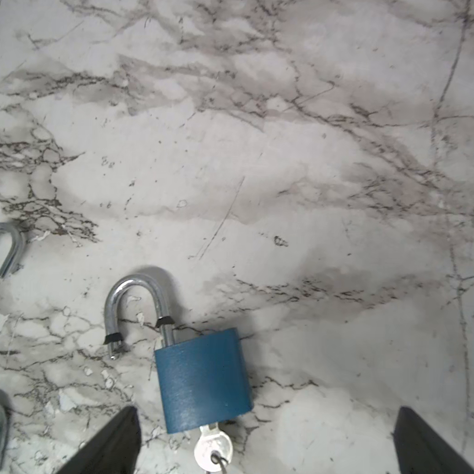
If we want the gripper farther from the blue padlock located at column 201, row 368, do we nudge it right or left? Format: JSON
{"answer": "right"}
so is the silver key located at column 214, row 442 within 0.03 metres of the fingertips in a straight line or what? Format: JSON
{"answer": false}
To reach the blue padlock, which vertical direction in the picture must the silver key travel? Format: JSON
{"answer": "up"}
